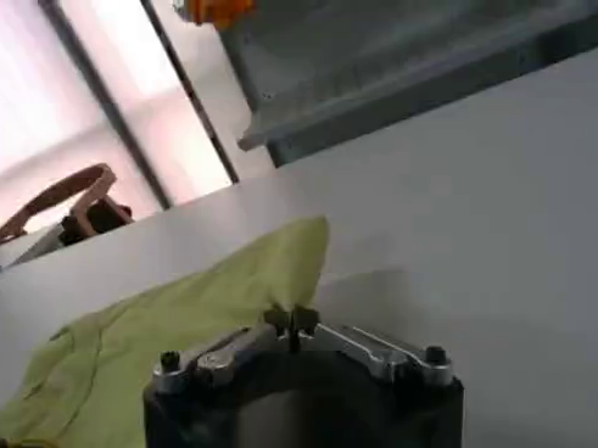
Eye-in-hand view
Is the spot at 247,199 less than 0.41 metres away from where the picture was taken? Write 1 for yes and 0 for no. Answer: 0
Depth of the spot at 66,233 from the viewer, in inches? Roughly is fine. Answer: approx. 58 inches
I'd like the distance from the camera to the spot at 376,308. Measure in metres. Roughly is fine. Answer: approx. 0.26 metres
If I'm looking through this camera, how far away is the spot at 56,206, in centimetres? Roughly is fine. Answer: approx. 194 centimetres
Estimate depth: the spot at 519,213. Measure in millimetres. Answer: approx. 288 millimetres
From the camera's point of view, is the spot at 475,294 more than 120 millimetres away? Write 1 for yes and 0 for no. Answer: 1
